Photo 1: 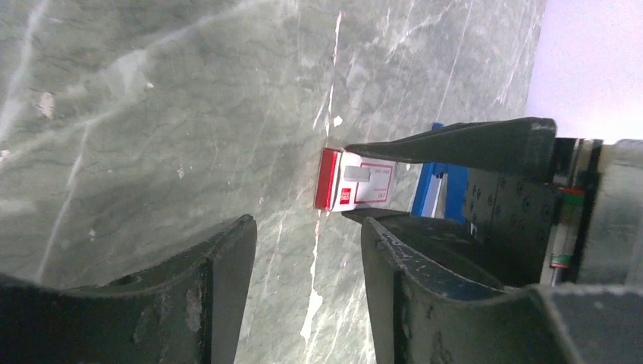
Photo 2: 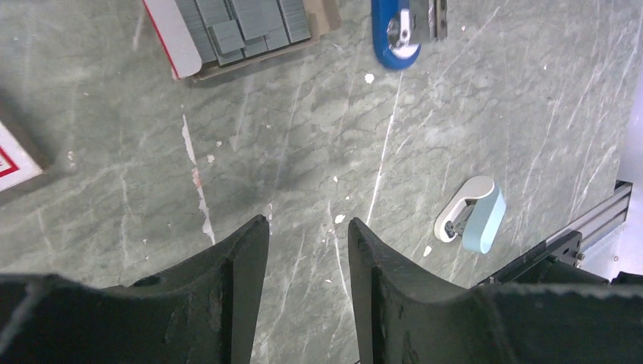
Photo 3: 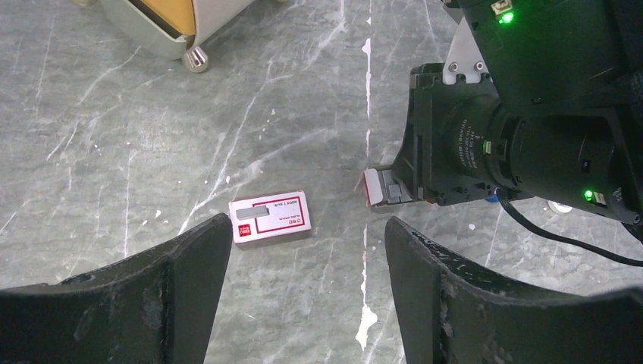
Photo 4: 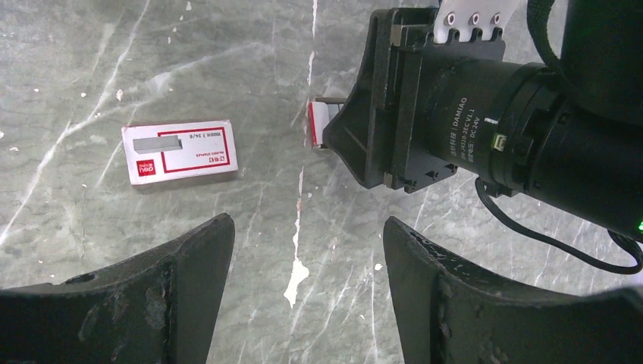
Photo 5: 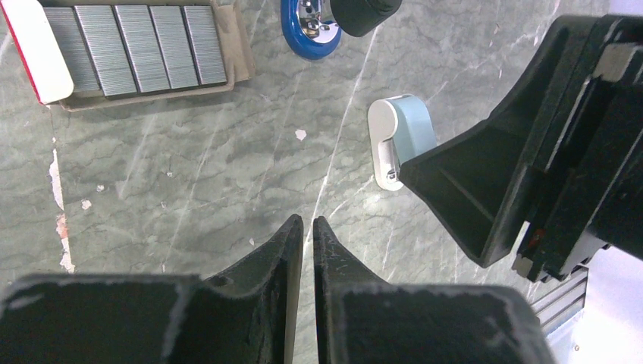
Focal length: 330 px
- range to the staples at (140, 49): 14 cm.
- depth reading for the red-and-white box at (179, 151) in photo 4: 22 cm.
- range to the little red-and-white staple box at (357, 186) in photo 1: 21 cm.
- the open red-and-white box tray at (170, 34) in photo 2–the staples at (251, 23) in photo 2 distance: 4 cm.
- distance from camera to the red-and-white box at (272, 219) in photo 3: 29 cm.
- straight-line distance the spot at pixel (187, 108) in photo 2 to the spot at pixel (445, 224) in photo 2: 22 cm.
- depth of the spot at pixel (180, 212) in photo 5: 16 cm.
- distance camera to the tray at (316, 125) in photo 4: 26 cm.
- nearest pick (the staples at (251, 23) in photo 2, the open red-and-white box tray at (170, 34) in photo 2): The open red-and-white box tray.
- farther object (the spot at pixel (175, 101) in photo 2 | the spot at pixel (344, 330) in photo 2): The spot at pixel (344, 330) in photo 2.
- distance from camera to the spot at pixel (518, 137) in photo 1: 12 cm.
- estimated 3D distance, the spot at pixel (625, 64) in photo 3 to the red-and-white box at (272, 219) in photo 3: 24 cm.
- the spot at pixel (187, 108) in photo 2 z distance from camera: 16 cm.
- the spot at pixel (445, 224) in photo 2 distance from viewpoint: 28 cm.
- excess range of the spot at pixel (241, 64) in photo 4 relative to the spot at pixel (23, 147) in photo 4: 6 cm.
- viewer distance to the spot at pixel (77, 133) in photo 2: 14 cm.
